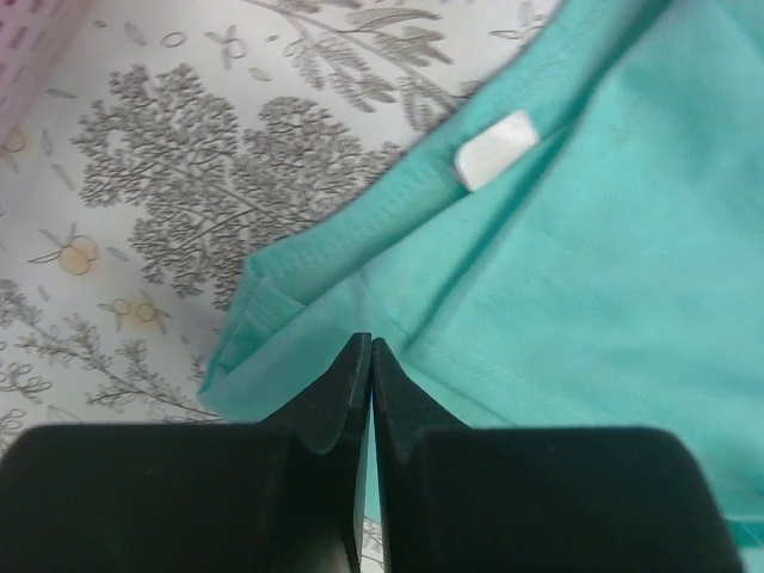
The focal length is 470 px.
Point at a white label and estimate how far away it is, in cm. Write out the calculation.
Position in the image: (505, 142)
Edges: (459, 174), (532, 126)
Size in pixels = √((532 − 459)² + (174 − 126)²) = 87 px
Physical size ≈ 2.7 cm
Depth = focal length × physical size ÷ size in pixels = 470 × 2.7 ÷ 87 = 14.6 cm
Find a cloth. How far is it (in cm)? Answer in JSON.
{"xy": [581, 291], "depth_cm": 16.1}
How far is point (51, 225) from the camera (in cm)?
16.2
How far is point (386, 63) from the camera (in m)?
0.151
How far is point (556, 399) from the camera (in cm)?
17.3
